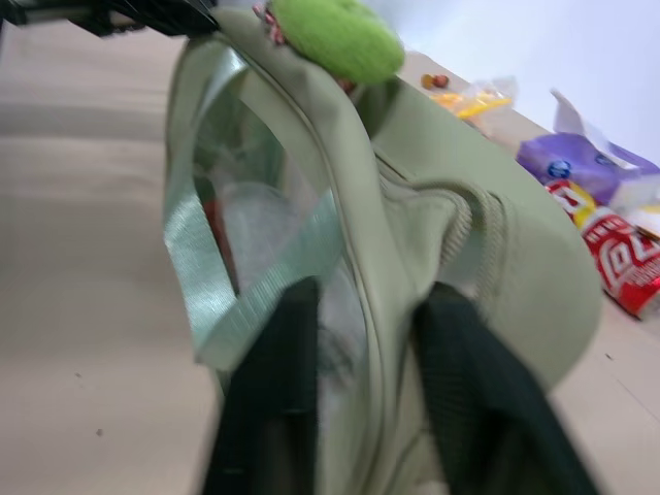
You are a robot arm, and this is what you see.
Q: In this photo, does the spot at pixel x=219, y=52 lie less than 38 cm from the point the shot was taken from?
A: yep
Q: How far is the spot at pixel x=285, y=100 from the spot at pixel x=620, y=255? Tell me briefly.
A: Around 34.6 cm.
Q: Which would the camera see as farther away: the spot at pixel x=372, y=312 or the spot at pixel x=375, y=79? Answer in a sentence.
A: It would be the spot at pixel x=375, y=79.
